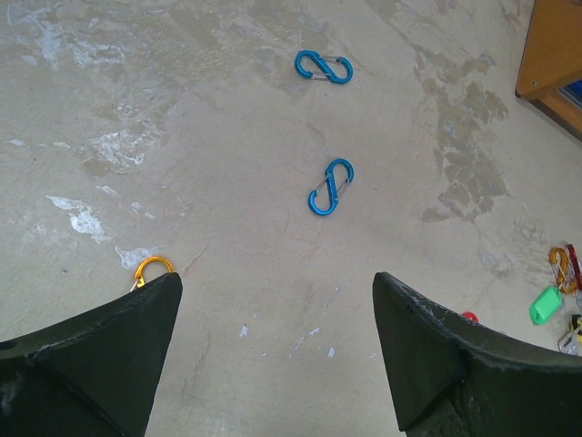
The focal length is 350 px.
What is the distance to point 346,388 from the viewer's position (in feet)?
0.891

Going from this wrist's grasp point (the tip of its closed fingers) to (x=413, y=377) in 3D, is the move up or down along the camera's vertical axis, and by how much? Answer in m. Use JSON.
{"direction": "down", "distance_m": 0.019}

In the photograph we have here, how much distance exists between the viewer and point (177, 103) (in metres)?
0.247

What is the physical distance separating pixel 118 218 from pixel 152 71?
0.104 metres

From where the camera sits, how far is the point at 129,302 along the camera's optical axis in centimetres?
10.5

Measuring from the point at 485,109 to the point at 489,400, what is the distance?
371 millimetres

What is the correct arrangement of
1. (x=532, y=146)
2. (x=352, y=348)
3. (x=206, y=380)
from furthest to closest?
1. (x=532, y=146)
2. (x=352, y=348)
3. (x=206, y=380)

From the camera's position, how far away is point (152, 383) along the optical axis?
0.383ft

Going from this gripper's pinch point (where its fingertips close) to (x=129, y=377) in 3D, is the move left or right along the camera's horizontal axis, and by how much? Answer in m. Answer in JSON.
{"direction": "left", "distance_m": 0.039}

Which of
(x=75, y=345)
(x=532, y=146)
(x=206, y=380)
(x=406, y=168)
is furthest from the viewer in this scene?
(x=532, y=146)

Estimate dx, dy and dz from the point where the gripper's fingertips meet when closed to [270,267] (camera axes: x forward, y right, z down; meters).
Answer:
(0.111, -0.010, 0.008)

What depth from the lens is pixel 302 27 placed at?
29.1 centimetres

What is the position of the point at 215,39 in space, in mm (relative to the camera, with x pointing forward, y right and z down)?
(262, -60, -135)

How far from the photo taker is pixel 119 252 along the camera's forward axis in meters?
0.224

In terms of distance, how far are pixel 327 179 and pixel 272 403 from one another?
0.559ft

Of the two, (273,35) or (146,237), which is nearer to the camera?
(146,237)

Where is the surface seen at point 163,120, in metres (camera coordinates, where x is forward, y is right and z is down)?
(0.242, -0.091, -0.069)

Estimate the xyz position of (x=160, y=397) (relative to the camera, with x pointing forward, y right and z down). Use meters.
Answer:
(0.223, -0.086, 0.112)

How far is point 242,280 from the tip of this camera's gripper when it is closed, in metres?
0.108

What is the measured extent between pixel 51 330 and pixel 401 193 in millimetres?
277

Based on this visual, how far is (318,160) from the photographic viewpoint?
283 millimetres

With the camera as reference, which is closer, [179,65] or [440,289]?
[179,65]

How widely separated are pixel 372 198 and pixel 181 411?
211 mm

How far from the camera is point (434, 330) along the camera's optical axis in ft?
0.280

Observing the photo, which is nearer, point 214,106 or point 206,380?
point 206,380

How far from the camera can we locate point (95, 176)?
0.223 m

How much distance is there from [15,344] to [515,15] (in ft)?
1.691
